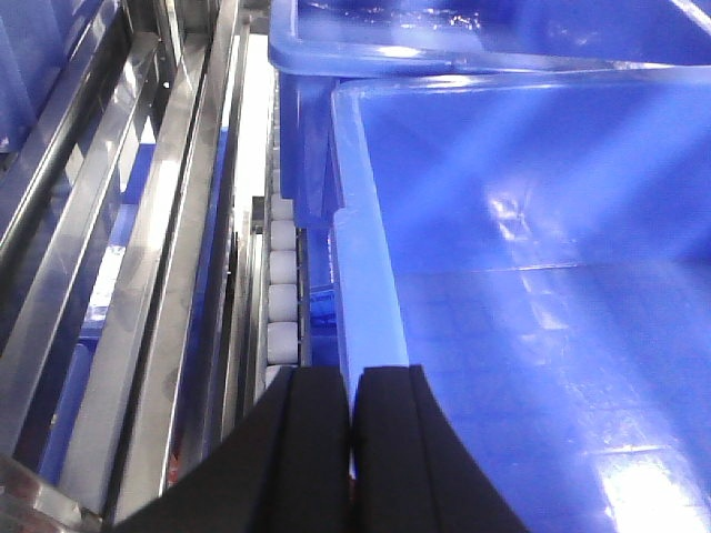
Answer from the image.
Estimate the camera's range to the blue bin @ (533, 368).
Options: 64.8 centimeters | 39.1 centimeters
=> 39.1 centimeters
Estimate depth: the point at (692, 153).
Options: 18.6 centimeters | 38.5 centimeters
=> 38.5 centimeters
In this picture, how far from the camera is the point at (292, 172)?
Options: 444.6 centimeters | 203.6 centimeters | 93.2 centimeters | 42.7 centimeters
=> 42.7 centimeters
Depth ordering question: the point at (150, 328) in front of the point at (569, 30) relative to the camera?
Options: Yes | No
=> Yes
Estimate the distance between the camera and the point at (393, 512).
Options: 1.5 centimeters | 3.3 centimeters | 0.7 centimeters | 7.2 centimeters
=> 7.2 centimeters
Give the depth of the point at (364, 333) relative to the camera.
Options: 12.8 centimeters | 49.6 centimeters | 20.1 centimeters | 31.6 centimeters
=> 20.1 centimeters
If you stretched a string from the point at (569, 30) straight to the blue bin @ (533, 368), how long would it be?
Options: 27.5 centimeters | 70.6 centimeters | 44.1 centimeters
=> 44.1 centimeters
